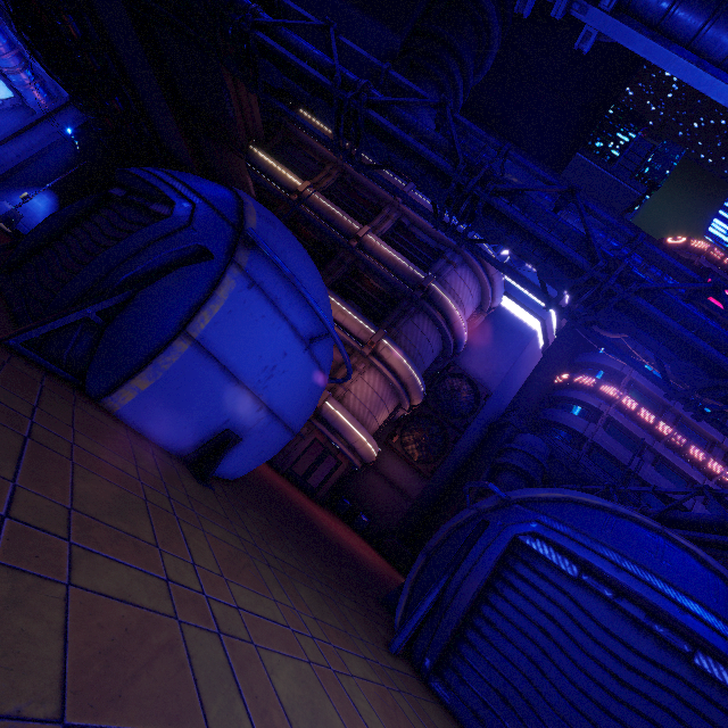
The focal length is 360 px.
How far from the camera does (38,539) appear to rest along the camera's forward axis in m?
2.41

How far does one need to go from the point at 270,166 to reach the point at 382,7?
12.5m

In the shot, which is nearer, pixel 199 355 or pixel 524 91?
pixel 199 355

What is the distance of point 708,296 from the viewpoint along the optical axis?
36.0ft

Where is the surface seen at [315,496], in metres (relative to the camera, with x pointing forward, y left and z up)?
(20.62, 2.74, -7.51)

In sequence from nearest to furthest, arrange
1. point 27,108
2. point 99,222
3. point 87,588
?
point 87,588, point 99,222, point 27,108

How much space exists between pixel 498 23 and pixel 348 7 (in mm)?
11246

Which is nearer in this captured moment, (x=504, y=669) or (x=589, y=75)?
(x=504, y=669)

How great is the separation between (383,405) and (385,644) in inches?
594

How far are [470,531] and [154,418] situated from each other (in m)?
6.65

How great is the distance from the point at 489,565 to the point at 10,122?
149ft

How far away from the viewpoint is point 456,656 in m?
6.48

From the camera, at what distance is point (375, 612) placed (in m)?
8.16

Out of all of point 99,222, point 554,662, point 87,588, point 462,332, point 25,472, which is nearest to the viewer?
point 87,588

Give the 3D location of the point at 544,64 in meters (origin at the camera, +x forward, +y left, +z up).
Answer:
(44.94, -22.26, 37.00)

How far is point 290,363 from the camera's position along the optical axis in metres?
7.34

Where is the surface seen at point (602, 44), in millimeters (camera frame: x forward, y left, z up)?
(40312, -26392, 35336)

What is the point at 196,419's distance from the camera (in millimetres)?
6391

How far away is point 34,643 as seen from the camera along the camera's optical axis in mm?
1813

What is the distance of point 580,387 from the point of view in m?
34.8

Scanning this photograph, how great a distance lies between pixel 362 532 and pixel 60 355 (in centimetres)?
2372

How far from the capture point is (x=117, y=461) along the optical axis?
4.48m
